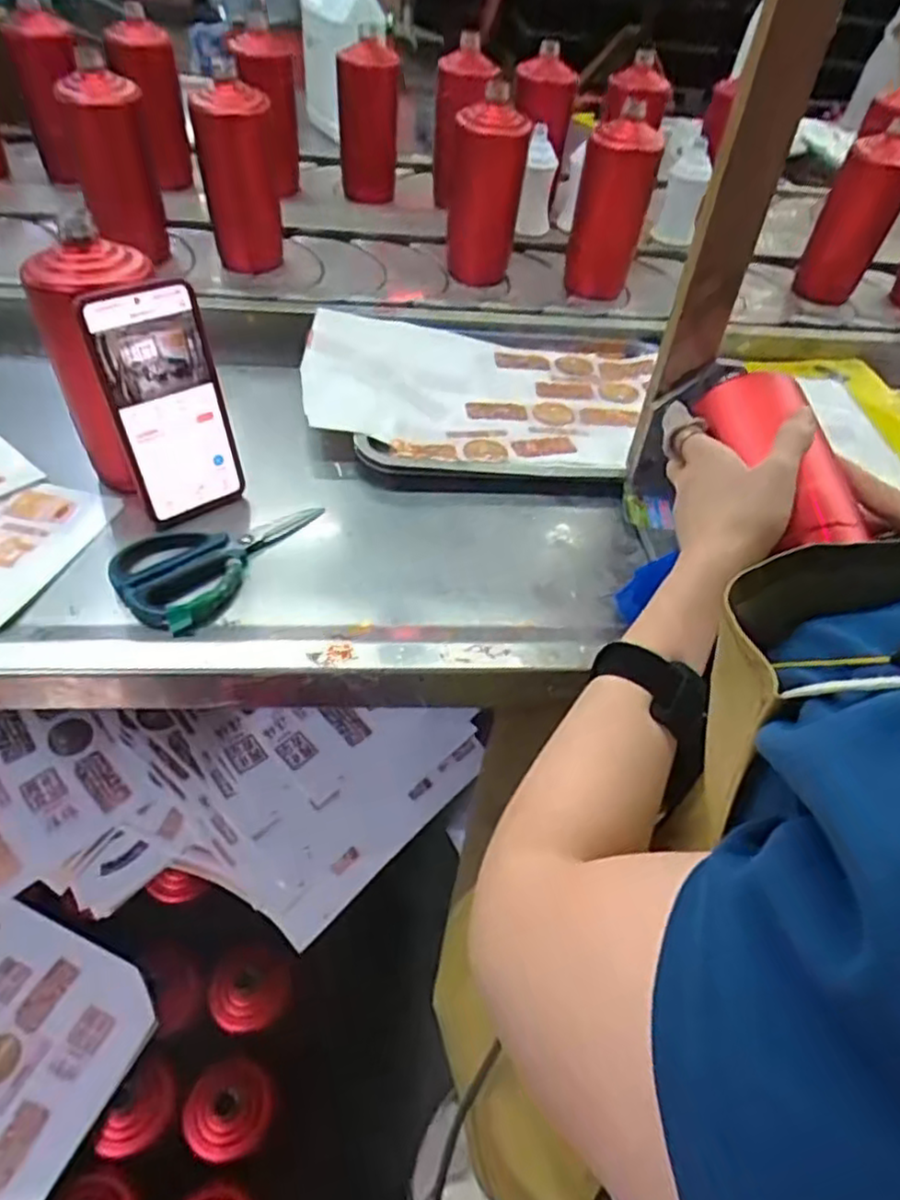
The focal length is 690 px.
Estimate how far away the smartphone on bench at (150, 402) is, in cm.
50.7
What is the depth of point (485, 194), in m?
0.792
